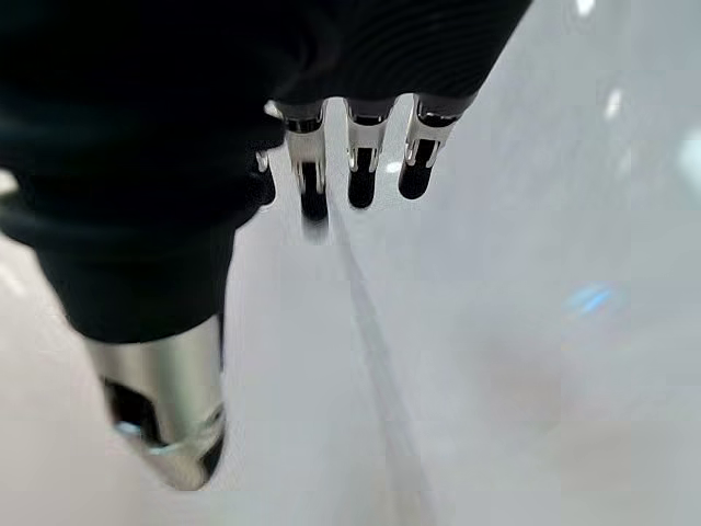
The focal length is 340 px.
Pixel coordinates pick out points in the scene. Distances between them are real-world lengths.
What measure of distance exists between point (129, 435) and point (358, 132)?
0.14 metres

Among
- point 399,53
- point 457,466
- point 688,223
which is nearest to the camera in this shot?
point 399,53

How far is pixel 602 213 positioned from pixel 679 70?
6.80 inches

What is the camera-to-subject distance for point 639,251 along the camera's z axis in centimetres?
37.5

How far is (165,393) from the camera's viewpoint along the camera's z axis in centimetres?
10.0

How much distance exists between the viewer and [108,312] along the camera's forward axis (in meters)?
0.08

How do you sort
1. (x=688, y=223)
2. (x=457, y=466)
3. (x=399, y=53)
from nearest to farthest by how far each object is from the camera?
(x=399, y=53)
(x=688, y=223)
(x=457, y=466)

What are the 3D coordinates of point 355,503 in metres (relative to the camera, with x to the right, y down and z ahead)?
(0.034, 0.345, 0.536)

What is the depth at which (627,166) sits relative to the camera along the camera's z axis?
1.291ft

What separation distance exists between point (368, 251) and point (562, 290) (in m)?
0.30

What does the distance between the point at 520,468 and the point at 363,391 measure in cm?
23.7

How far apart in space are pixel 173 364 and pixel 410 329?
48.6 cm

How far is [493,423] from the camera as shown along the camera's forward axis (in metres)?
0.45

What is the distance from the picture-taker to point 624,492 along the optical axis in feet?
1.16

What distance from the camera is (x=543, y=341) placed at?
42.6 cm

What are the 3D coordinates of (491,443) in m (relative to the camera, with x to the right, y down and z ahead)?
(0.205, 0.211, 0.450)

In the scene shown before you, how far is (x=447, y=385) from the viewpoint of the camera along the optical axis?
50.0 centimetres

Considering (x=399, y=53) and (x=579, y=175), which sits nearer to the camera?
(x=399, y=53)

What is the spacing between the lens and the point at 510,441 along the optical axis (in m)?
0.43

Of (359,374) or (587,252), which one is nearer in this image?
(587,252)

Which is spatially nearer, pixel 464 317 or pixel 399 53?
pixel 399 53

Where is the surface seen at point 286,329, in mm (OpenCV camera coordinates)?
(-92, 97, 678)

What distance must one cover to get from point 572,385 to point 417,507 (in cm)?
27.8
